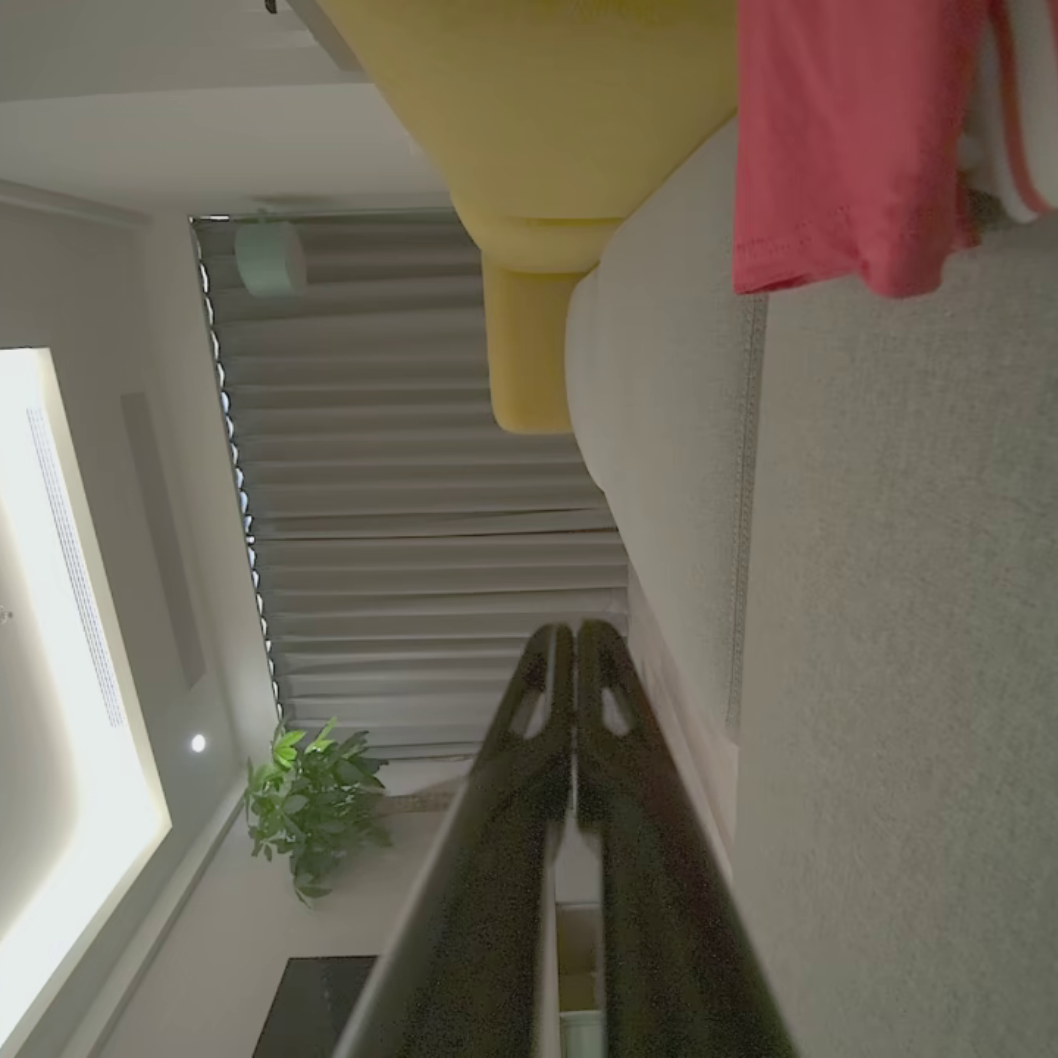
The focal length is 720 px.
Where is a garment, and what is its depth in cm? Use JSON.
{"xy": [875, 134], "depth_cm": 14.2}
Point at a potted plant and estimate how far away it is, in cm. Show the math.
Location: (309, 803)
Edge pixels: (310, 732), (320, 896)
Size in pixels = sqrt((320 - 310)^2 + (896 - 732)^2) = 164 px
Physical size ≈ 77.1 cm
Distance from the camera = focal length * physical size / size in pixels = 720 * 77.1 / 164 = 338.5 cm
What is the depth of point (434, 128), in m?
0.780
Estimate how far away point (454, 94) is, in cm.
61.7
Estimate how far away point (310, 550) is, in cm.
384.4
